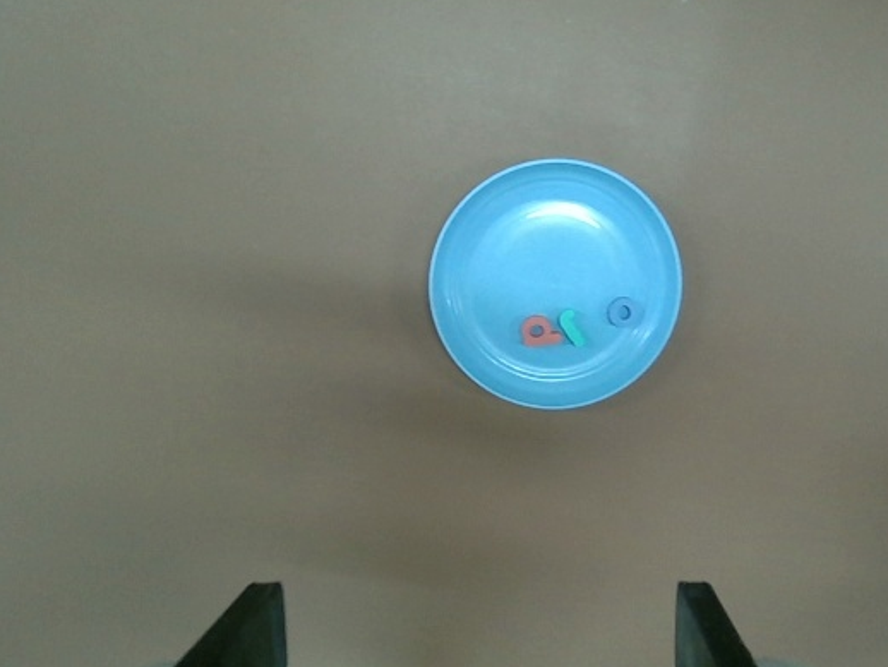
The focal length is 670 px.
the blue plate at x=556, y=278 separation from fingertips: 39.4 cm
